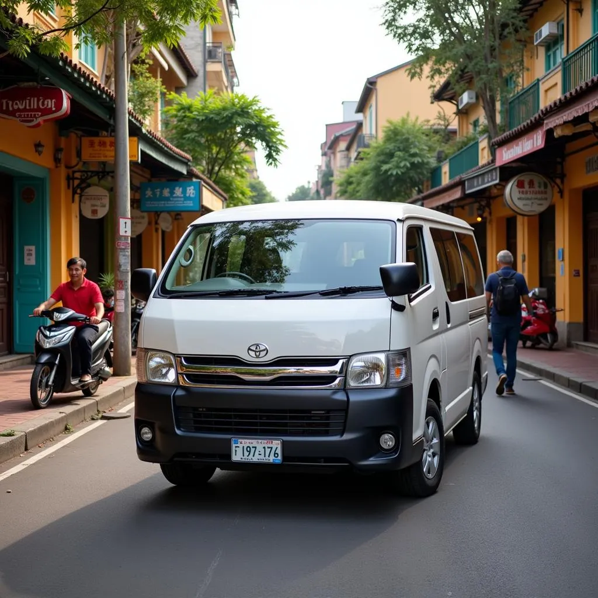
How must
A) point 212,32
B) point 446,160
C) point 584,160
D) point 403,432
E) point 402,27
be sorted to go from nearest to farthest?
point 403,432 → point 584,160 → point 402,27 → point 446,160 → point 212,32

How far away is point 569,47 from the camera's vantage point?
21.5 meters

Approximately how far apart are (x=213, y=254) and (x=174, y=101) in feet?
96.3

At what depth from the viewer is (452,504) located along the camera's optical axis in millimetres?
5918

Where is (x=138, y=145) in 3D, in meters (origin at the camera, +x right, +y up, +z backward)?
(-2.82, 2.70, -15.50)

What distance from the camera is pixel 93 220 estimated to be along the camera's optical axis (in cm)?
2097

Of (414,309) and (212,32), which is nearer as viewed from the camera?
(414,309)

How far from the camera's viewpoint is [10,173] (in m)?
15.1

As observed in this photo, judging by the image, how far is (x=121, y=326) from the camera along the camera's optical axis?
13008 mm

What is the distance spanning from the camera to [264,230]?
6.33 meters

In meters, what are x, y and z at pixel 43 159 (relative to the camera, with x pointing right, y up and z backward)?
(-4.42, 2.41, -15.22)

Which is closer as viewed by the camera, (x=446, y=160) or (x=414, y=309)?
(x=414, y=309)

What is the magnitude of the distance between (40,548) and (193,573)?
40.6 inches

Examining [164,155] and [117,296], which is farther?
[164,155]

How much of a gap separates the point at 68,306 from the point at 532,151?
394 inches

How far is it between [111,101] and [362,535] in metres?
9.96

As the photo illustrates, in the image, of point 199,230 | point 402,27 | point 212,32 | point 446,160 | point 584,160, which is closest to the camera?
point 199,230

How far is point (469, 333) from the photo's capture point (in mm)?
7797

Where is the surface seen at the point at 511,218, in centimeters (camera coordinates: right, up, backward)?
(655, 250, -2717)

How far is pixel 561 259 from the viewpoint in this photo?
1972 centimetres

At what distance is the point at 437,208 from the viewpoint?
1284 inches

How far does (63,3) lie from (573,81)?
500 inches

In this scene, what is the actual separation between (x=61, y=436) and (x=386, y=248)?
4.40m
